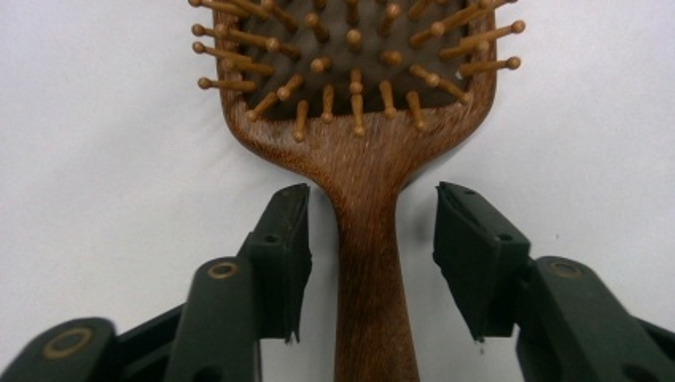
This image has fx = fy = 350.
Compute the depth of the hairbrush seen at (x=358, y=150) in camera coordinates. Roughly is fine.

Estimated at 9 centimeters.

Compute the depth of the point at (x=206, y=159) in camera coordinates. Roughly is fine.

Estimated at 12 centimeters.

Compute the depth of the point at (x=468, y=280) in camera coordinates. Roughly is fine.

Estimated at 8 centimeters.

